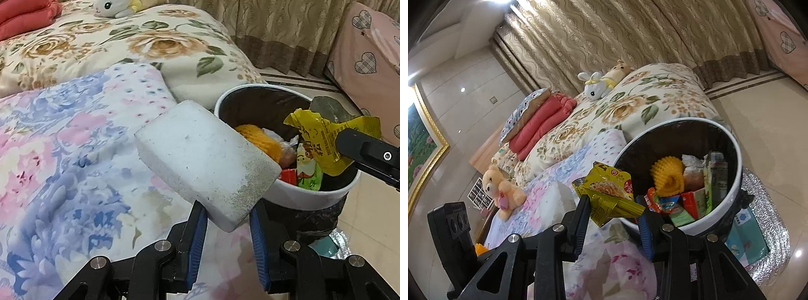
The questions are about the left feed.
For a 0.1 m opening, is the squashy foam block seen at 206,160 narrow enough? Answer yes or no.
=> Yes
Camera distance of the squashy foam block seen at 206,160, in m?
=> 0.115 m
